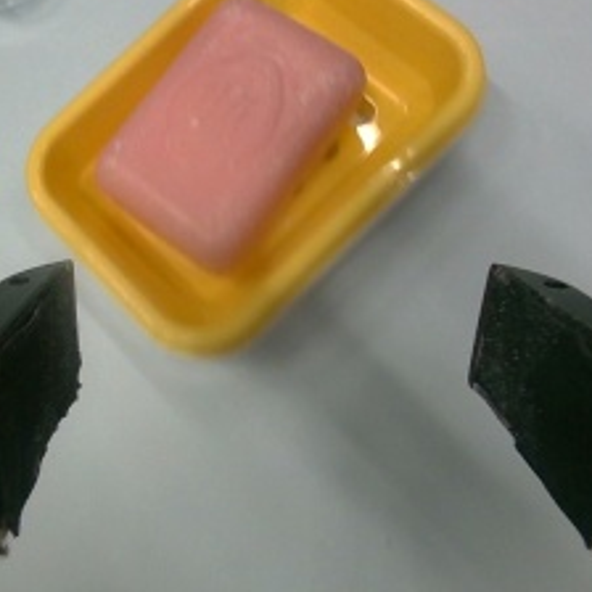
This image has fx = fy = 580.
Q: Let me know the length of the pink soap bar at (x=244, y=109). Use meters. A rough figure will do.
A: 0.08 meters.
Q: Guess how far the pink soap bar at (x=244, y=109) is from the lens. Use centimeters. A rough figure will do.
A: 17 centimeters.
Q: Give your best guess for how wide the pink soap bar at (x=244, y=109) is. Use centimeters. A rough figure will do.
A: 5 centimeters.
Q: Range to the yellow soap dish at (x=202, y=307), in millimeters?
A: 178 millimeters.
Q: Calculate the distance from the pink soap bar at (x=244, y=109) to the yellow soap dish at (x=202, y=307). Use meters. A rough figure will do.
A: 0.06 meters.
